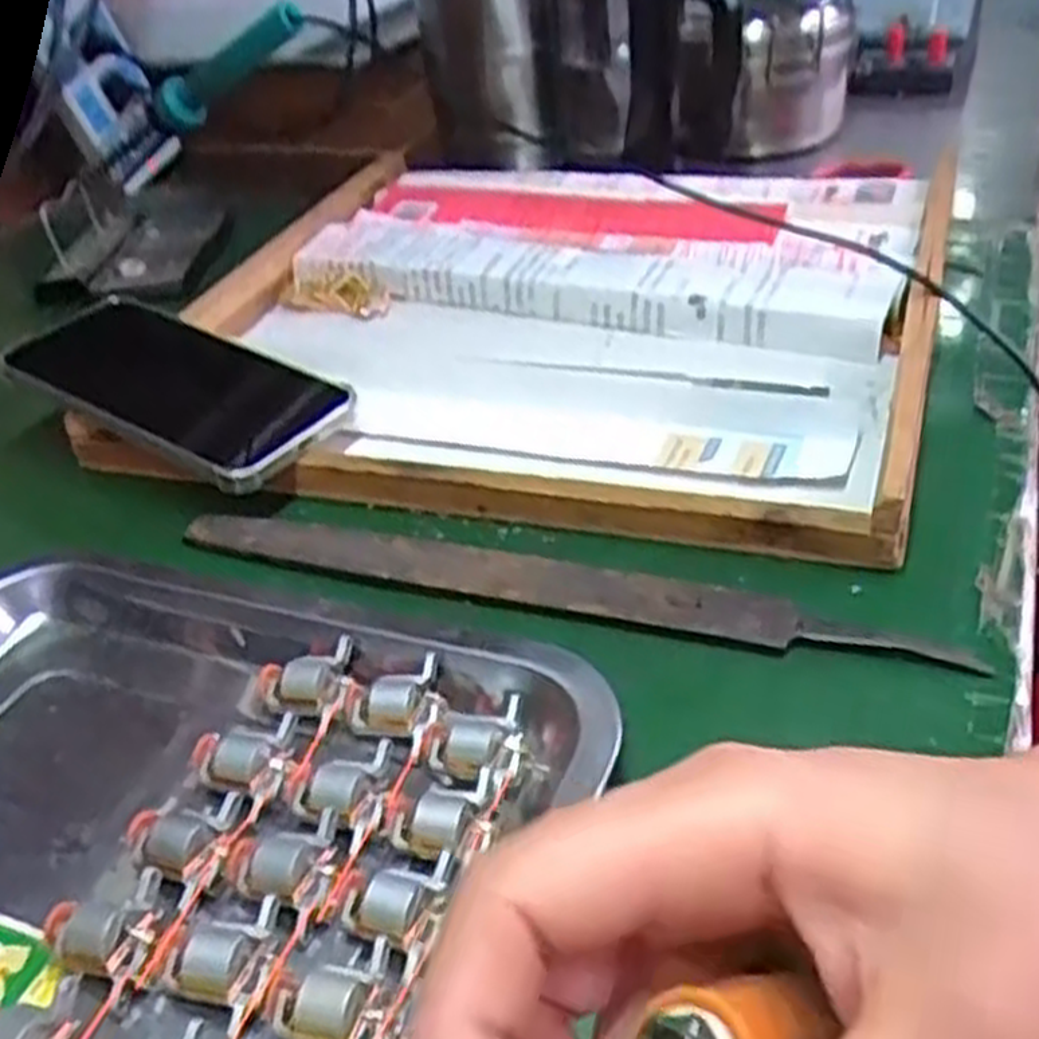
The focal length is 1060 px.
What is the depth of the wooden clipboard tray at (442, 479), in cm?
54.6
